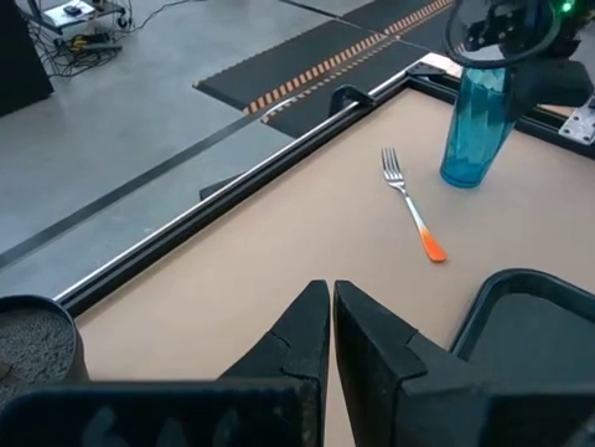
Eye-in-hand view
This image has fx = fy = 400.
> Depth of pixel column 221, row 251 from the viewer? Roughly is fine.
20 in
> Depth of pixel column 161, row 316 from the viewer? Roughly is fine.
17 in
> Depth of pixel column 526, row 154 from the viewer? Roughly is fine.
25 in
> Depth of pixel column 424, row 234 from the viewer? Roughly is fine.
20 in
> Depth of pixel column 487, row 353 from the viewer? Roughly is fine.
16 in
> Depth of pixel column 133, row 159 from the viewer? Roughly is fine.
88 in
